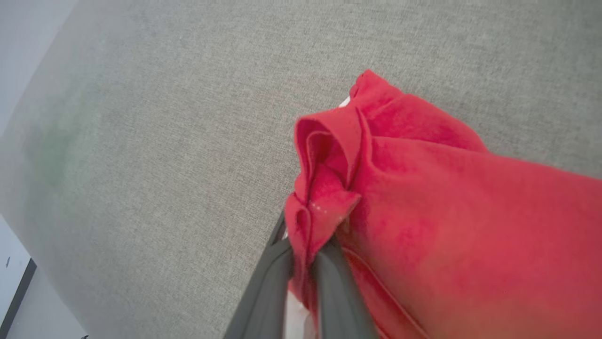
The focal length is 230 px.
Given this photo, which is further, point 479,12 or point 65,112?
point 65,112

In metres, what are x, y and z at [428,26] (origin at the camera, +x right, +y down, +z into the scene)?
(0.074, -0.094, 0.132)

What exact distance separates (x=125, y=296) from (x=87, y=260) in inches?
2.67

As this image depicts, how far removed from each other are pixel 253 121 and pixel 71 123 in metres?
0.266

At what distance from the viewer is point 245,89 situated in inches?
6.62

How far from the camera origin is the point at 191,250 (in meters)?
0.158

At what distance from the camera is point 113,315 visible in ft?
0.593

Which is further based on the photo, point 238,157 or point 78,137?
point 78,137

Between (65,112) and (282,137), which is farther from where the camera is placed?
(65,112)

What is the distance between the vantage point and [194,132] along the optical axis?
17.8 centimetres

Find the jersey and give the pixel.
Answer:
[423, 188]

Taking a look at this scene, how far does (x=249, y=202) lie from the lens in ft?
0.479

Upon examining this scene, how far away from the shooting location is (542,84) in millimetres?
104

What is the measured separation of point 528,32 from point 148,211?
0.267m

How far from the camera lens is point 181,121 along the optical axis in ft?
0.610

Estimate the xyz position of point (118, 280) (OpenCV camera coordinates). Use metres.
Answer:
(-0.149, 0.076, 0.184)

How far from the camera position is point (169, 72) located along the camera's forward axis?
0.209 metres

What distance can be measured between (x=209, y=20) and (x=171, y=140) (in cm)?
12.0
